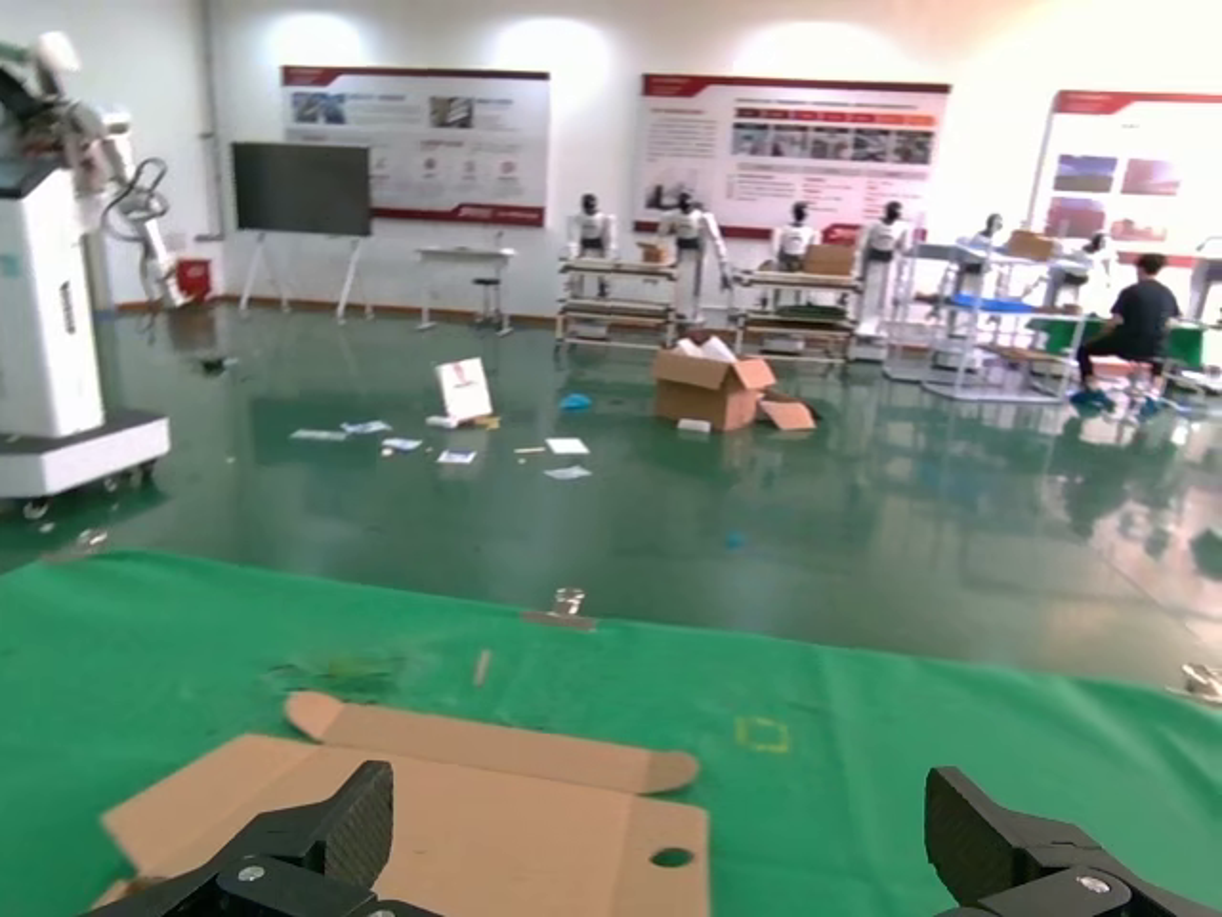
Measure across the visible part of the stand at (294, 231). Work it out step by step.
True span ≈ 125.9 cm
Edges: (239, 231), (371, 231)
Apparent span = 371 − 239 = 132 px
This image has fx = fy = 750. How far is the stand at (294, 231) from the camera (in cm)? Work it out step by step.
Distance from the camera = focal length × true span ÷ apparent span = 750 × 125.9 ÷ 132 = 715.3 cm
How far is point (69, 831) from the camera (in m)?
0.443
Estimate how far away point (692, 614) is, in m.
2.434
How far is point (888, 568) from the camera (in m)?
2.894
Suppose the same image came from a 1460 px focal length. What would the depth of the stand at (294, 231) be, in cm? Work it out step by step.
Distance from the camera = focal length × true span ÷ apparent span = 1460 × 125.9 ÷ 132 = 1392.5 cm
